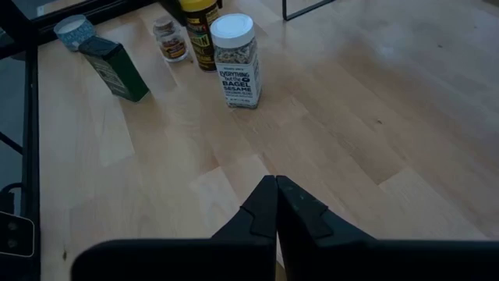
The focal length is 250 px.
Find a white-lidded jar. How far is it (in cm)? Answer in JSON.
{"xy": [232, 30], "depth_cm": 25.5}
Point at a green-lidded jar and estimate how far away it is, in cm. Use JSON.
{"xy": [104, 51], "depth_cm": 31.0}
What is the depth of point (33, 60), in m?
0.477
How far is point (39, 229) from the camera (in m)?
0.274
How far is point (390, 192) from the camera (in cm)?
25.1
